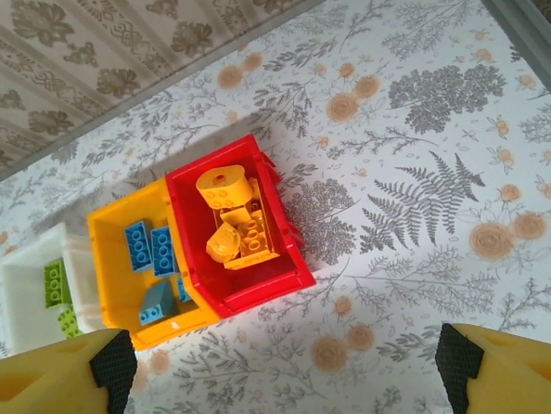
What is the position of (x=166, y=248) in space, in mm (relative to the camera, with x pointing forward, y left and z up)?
(476, 143, -54)

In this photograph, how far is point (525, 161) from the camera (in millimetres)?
391

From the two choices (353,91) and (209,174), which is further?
(353,91)

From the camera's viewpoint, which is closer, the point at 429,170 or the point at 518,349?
the point at 518,349

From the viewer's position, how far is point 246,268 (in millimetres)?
457

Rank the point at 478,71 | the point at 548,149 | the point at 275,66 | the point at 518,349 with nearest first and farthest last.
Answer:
the point at 518,349
the point at 548,149
the point at 478,71
the point at 275,66

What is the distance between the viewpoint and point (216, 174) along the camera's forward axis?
1.399 feet

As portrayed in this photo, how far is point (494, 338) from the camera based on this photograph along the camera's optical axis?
7.9cm

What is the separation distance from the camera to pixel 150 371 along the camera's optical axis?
470mm

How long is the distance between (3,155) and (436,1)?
2.417 feet

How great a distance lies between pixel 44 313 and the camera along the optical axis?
0.511m

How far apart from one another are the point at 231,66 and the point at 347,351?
42.5cm

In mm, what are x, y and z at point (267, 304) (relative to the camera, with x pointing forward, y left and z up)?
(443, 10, -119)

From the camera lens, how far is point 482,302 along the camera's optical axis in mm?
373

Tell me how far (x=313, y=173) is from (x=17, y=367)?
412 mm

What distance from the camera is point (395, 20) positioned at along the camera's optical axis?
0.478m

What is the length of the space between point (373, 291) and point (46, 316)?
45.0 cm

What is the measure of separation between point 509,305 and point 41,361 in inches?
16.35

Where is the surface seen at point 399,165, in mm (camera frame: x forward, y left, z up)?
(433, -149, 50)

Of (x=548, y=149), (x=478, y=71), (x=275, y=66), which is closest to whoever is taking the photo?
(x=548, y=149)

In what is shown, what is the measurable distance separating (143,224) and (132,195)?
6.0cm

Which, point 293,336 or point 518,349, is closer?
point 518,349

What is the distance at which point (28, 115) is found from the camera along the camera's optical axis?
22.79 inches
